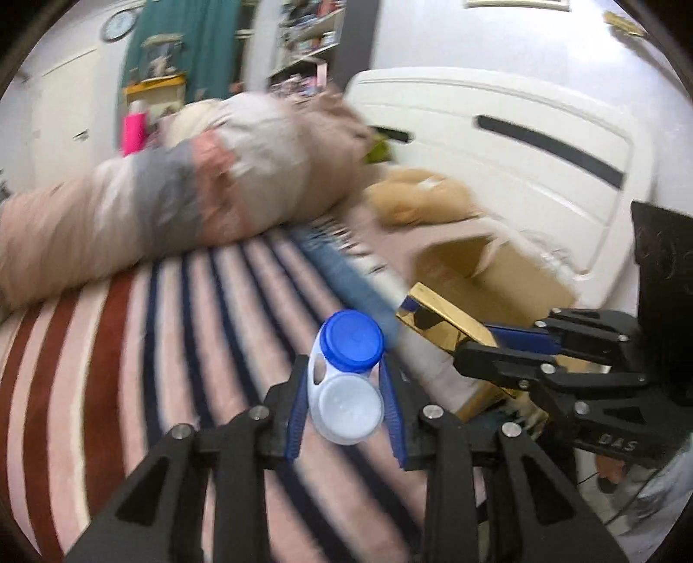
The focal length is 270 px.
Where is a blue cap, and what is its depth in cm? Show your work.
Location: (352, 343)
Endpoints: (329, 318), (374, 364)
Apparent size = √((374 - 329)² + (364 - 318)²) = 64 px
True size ≈ 3.0 cm
Depth = focal length · true size / apparent size = 270 · 3.0 / 64 = 12.7 cm
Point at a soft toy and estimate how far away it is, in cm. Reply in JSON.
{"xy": [415, 196], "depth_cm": 56.3}
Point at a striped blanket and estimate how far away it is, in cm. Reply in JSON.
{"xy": [191, 337], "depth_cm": 34.7}
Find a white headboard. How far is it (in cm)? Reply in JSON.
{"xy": [557, 163], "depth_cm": 50.7}
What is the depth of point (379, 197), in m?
0.58
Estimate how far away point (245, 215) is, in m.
0.55
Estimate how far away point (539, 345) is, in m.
0.12
